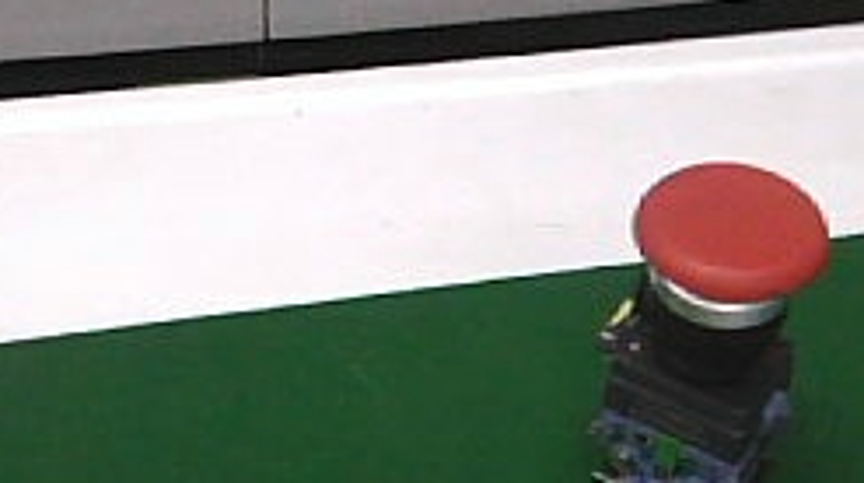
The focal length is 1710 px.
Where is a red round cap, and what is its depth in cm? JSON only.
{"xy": [722, 229], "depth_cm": 32.8}
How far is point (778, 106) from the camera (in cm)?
59.4
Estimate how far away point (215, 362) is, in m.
0.409
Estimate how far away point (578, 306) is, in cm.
42.4
